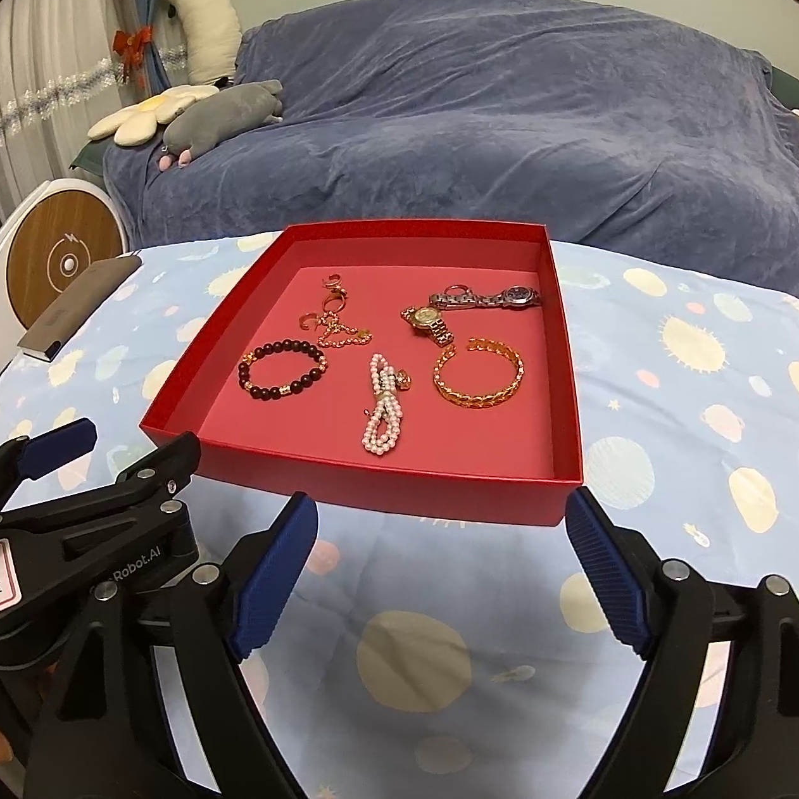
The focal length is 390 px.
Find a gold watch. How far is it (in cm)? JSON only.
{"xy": [425, 320], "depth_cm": 27.9}
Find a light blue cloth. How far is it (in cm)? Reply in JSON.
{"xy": [753, 431], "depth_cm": 21.7}
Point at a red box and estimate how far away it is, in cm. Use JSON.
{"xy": [506, 463], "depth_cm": 21.5}
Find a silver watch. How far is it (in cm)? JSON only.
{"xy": [457, 297], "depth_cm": 30.9}
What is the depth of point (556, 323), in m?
0.236
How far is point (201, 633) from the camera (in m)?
0.051
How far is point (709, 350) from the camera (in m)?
0.273
